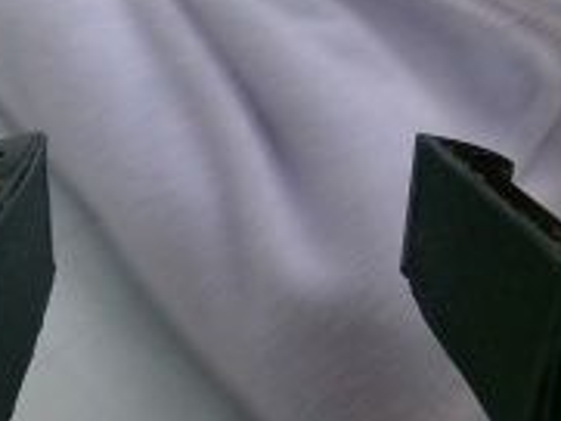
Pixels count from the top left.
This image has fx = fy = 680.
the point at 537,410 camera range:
8.1 centimeters
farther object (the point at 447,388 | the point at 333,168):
the point at 333,168
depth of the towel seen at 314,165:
17.1 centimeters
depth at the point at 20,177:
8.4 centimeters
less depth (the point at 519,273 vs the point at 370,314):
the point at 519,273
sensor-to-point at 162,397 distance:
15.8 centimeters
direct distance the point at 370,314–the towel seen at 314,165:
4.4 centimeters
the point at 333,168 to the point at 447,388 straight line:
5.9 centimeters
